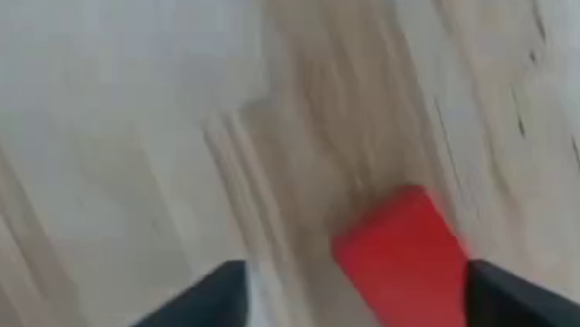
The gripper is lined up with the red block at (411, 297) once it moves 1.6 centimeters right and 2.1 centimeters down.
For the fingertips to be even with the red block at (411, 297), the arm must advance 2.8 centimeters.
